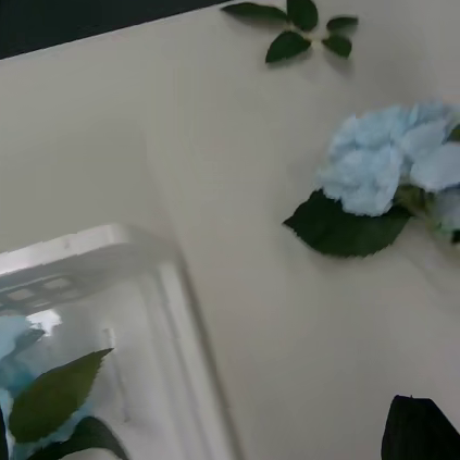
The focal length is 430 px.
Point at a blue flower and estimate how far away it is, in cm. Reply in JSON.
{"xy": [367, 163], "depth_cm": 33.3}
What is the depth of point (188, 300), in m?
0.354
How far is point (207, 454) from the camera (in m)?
0.328
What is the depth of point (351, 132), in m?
0.368
